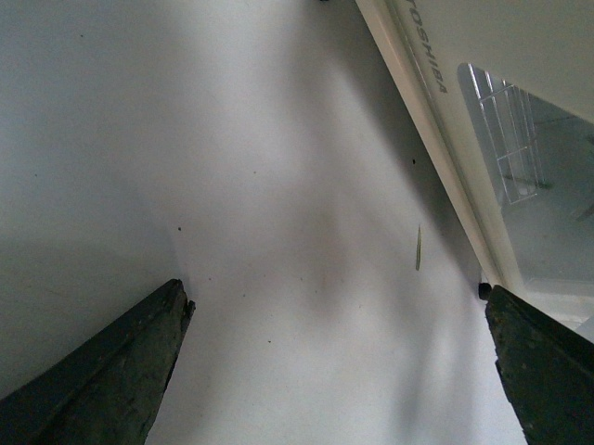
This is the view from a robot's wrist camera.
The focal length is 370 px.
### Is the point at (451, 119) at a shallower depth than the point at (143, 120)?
no

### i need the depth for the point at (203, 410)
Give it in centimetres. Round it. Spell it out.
eleven centimetres

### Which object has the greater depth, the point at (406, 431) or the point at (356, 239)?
the point at (406, 431)

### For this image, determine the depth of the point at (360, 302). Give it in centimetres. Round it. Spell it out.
eighteen centimetres

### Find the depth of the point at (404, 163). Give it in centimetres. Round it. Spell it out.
twenty-three centimetres

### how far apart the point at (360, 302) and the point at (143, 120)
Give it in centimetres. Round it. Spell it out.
thirteen centimetres

